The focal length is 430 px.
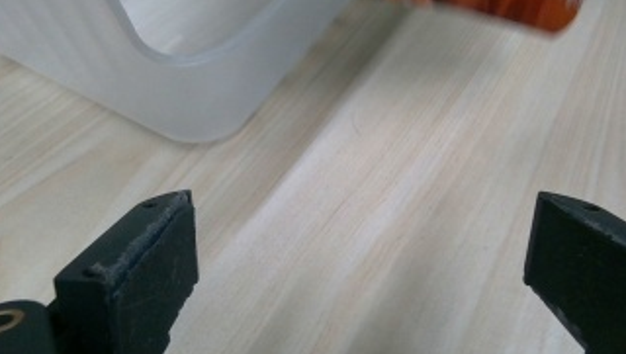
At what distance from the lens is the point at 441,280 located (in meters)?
0.14

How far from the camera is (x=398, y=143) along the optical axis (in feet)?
0.58

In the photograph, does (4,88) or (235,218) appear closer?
(235,218)

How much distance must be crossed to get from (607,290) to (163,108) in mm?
132

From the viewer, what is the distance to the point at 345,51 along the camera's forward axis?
20.7 centimetres

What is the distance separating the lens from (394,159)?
173 mm

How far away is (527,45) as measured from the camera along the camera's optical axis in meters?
0.21

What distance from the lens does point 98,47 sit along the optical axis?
0.13 metres

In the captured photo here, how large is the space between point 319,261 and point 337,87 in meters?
0.08

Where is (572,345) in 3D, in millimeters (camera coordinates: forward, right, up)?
(134, 85, -55)

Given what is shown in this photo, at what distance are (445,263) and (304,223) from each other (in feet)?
0.17

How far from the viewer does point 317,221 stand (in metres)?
0.16

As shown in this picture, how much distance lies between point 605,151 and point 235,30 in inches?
7.00

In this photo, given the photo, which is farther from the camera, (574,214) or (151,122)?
(151,122)

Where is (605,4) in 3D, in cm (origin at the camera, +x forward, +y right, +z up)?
(23.8, 16.6, 9.8)

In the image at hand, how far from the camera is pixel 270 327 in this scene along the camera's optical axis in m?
0.14
